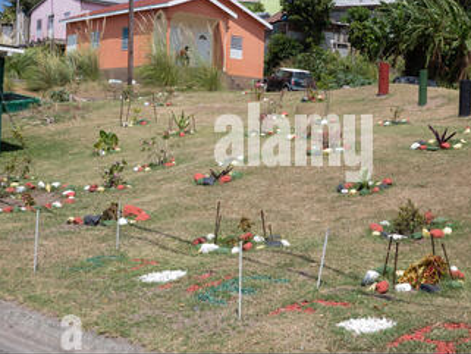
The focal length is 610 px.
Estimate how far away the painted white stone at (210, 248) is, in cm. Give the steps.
Edge pixels: (198, 249), (219, 247)
Physical span ≈ 28.0 cm
Span in the image = √((219 − 198)² + (249 − 247)²) = 21 px
Distance from the camera = focal length × physical span / span in the image = 610 × 28.0 / 21 = 813.3 cm
